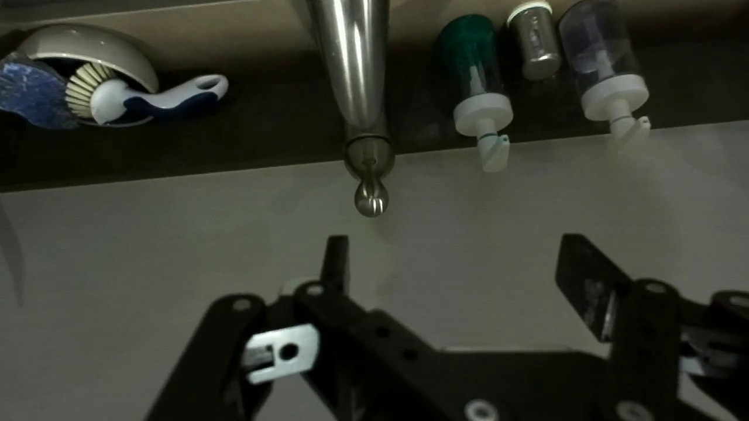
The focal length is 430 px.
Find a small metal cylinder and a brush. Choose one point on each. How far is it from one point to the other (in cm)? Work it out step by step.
Small metal cylinder: at (529, 22), depth ≈ 44.3 cm
Brush: at (100, 95), depth ≈ 43.9 cm
Difference across the image ≈ 44.7 cm
Depth difference = 44.3 - 43.9 = 0.4 cm
Total distance = √(difference across the image² + depth difference²) = √(44.7² + 0.4²) = 44.7 cm
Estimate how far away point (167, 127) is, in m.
0.529
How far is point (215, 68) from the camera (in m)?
0.499
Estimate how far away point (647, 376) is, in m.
0.078
